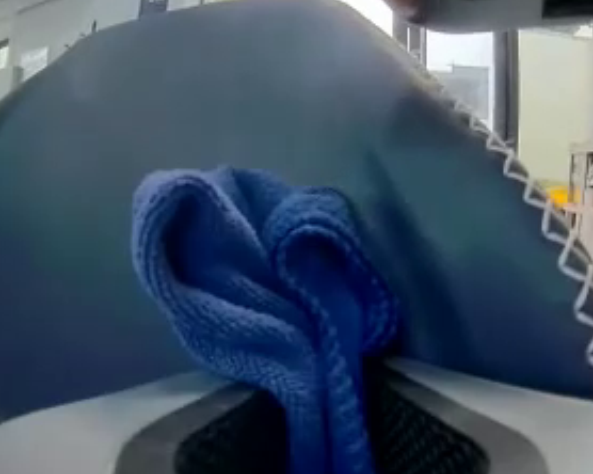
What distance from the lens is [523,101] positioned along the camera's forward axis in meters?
2.006

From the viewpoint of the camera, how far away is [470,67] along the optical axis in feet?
6.711

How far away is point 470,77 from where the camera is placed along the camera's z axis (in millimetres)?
2063

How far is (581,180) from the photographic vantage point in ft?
3.933

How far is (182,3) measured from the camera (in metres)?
2.107

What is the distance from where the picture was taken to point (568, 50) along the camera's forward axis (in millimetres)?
1815

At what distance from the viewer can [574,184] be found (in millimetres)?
1272
